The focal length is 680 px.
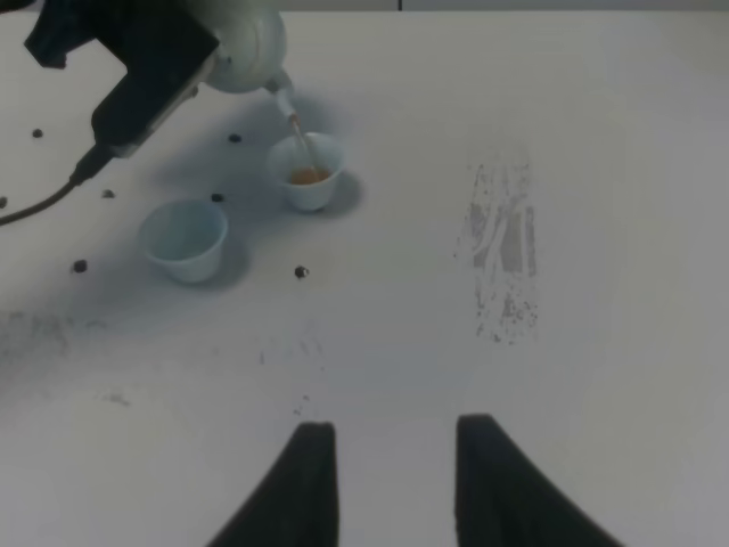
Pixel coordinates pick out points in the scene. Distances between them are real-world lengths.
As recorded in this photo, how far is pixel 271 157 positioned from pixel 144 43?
5.65 inches

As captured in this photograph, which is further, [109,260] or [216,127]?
[216,127]

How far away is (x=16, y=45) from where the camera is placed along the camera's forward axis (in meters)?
0.684

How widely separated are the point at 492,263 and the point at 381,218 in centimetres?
9.0

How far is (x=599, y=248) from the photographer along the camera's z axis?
0.478m

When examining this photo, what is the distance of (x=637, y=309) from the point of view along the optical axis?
44.4cm

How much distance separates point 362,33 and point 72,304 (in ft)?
1.241

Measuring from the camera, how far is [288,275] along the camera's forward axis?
18.77 inches

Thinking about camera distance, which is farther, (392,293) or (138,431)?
(392,293)

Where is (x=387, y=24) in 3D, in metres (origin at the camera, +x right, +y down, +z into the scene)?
(0.025, -0.248, 0.676)

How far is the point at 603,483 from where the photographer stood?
372 mm

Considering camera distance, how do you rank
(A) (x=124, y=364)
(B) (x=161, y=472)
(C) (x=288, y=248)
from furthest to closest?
(C) (x=288, y=248)
(A) (x=124, y=364)
(B) (x=161, y=472)

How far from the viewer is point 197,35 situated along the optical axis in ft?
1.178

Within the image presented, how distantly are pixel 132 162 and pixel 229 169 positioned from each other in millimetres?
81

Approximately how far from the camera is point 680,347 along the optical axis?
1.392 ft

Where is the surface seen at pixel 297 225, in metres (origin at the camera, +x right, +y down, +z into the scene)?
(-0.048, -0.039, 0.508)

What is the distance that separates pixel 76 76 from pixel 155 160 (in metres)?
0.155

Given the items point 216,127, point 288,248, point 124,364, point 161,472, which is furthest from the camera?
point 216,127

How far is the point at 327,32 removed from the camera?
672 mm

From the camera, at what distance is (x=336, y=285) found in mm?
469

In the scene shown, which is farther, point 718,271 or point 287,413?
point 718,271

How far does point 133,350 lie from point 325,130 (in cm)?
24.6

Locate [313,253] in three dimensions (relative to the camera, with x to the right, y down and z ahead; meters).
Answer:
(-0.035, -0.018, 0.489)
